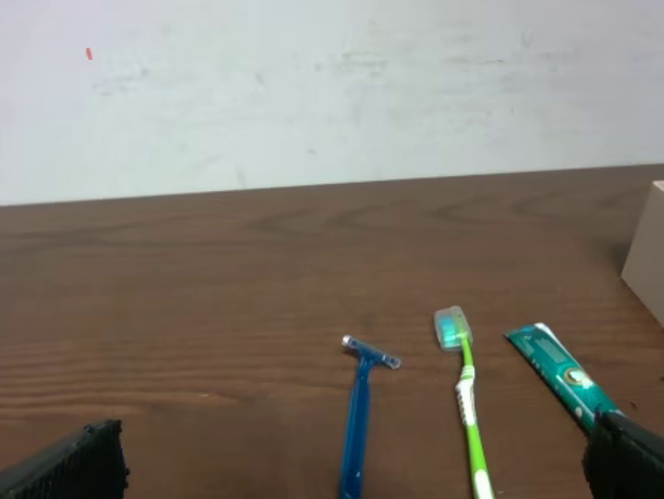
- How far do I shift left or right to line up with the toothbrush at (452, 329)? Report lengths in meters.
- Right: 0.080 m
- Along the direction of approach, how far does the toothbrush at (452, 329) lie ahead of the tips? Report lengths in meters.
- 0.232 m
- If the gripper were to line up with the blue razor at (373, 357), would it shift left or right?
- Right
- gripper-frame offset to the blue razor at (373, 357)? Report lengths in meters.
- Right: 0.021 m, then down: 0.138 m, then forward: 0.215 m
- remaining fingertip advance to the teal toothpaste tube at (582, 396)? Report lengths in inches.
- 6.4 in
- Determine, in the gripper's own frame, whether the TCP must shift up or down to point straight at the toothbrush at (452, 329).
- Down
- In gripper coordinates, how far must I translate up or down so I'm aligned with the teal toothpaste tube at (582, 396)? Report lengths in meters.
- Down: 0.128 m
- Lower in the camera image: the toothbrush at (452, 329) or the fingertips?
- The fingertips
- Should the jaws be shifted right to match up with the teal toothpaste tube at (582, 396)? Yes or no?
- Yes
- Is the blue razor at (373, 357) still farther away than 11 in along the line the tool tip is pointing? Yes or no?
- No
